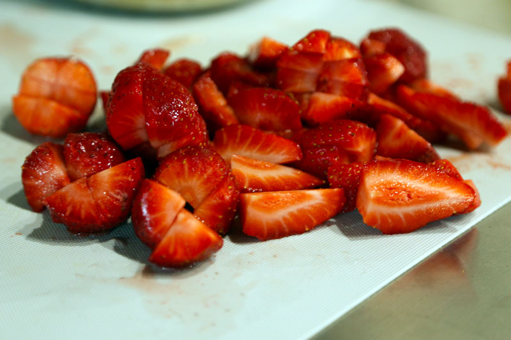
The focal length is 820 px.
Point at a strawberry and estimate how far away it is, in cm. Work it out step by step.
Location: (409, 196)
Endpoints: (358, 194), (474, 196)
Size in pixels = sqrt((474 - 358)^2 + (196 - 194)^2) = 116 px
Real size: about 3.4 cm
Depth = focal length * real size / size in pixels = 820 * 3.4 / 116 = 24.0 cm
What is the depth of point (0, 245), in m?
0.234
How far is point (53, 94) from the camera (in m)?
0.289
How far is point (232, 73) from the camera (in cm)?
28.4
